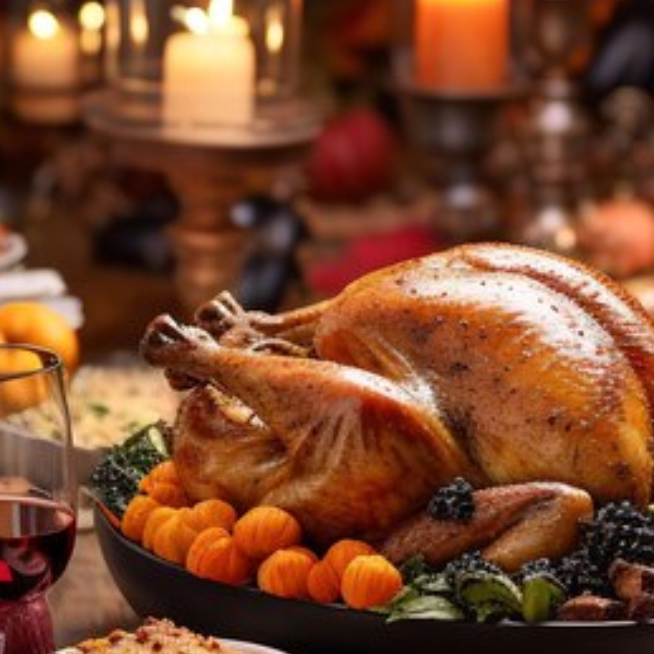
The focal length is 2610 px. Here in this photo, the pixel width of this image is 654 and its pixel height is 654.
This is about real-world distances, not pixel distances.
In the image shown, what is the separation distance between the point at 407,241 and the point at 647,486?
5.12 ft

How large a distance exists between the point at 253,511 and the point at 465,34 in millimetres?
1565

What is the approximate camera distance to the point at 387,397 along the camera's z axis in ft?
6.21

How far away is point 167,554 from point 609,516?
0.33 m

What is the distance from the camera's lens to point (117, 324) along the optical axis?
3.30m

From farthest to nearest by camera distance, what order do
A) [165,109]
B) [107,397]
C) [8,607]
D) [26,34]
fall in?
[26,34]
[165,109]
[107,397]
[8,607]

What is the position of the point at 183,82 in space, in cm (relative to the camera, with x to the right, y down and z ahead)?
(-17, -30, 318)

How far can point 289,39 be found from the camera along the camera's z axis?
10.9 feet

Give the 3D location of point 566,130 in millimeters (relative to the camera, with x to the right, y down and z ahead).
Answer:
(324, -266, 3514)

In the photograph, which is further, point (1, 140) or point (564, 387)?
point (1, 140)

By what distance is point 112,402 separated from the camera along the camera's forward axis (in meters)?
2.67

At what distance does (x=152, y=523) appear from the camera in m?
1.96

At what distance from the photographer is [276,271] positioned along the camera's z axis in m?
3.38

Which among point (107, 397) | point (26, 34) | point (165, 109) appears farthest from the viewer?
point (26, 34)

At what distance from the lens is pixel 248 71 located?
10.5 feet

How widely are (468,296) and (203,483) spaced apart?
0.81 feet

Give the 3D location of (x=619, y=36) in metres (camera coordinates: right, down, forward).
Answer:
(0.45, -0.45, 4.00)

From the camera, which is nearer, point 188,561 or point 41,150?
point 188,561

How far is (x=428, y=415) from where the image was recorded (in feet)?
6.26

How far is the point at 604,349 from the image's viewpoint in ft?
6.36

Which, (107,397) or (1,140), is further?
(1,140)

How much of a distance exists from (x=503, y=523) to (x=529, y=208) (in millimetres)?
1723

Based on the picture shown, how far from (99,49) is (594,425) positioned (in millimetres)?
2479
